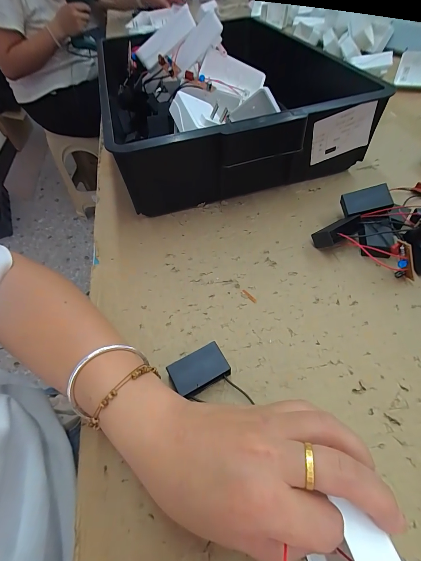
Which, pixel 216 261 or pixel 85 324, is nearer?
pixel 85 324

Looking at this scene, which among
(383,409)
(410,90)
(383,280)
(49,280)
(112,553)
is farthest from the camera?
(410,90)

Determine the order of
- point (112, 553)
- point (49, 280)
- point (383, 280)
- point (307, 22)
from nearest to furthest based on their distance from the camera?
point (112, 553), point (49, 280), point (383, 280), point (307, 22)

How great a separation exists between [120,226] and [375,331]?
32.2cm

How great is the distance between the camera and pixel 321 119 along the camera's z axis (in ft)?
1.040

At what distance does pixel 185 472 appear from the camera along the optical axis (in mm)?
143

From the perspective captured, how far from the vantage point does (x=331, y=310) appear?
0.267m

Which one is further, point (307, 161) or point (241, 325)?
point (307, 161)

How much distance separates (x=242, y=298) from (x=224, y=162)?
185 millimetres

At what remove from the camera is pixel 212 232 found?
0.343m

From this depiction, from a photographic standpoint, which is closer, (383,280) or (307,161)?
(383,280)

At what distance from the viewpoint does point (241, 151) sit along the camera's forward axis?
330mm

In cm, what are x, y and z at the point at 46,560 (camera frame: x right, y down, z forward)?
(-12.7, 21.7, 21.0)

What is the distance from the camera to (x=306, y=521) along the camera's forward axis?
12.3cm

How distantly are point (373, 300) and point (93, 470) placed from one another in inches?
11.26

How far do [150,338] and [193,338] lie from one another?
0.042m

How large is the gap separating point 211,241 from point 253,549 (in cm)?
27.1

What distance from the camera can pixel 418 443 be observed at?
197 millimetres

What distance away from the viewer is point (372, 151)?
415 millimetres

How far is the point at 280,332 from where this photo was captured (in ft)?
0.843

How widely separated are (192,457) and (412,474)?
0.159 metres

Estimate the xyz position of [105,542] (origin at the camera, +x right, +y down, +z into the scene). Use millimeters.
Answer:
(-68, 171, 177)

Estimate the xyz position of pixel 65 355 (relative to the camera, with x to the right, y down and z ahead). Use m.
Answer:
(-0.107, 0.055, 0.200)
